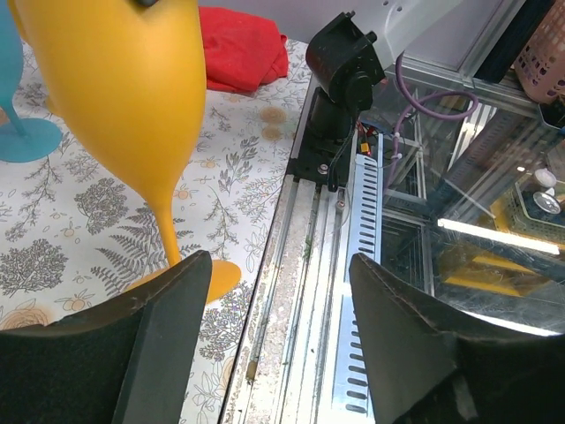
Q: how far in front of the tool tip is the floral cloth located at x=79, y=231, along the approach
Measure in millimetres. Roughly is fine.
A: 132
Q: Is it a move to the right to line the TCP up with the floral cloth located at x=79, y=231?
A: No
